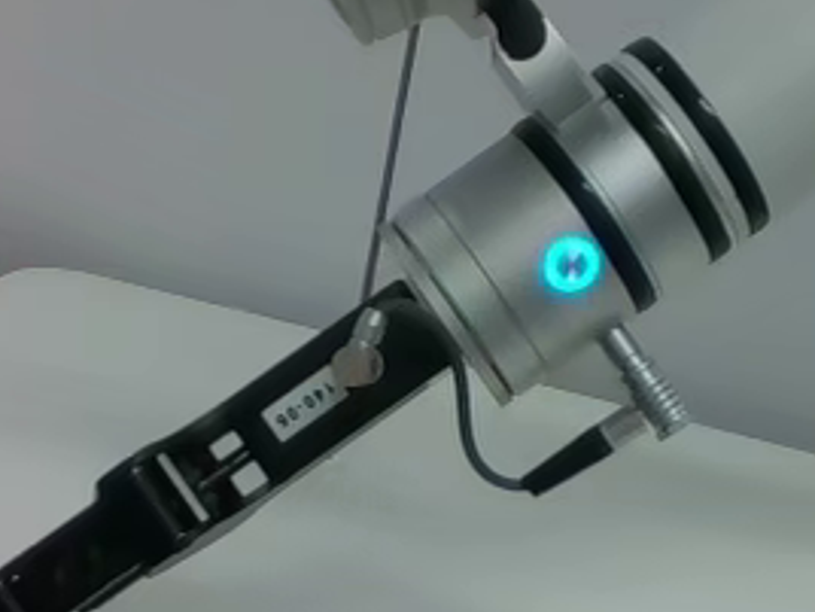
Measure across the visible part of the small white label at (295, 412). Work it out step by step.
Real span ≈ 2.0 cm
Edges: (271, 429), (335, 384)
Apparent span = √((335 − 271)² + (429 − 384)²) = 78 px
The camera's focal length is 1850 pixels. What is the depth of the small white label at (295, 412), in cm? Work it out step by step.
Distance from the camera = focal length × real span ÷ apparent span = 1850 × 2.0 ÷ 78 = 47.4 cm
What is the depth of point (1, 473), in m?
0.642
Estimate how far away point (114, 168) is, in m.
0.902
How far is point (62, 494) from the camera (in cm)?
63.4
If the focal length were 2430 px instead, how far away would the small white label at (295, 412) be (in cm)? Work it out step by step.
Distance from the camera = focal length × real span ÷ apparent span = 2430 × 2.0 ÷ 78 = 62.3 cm
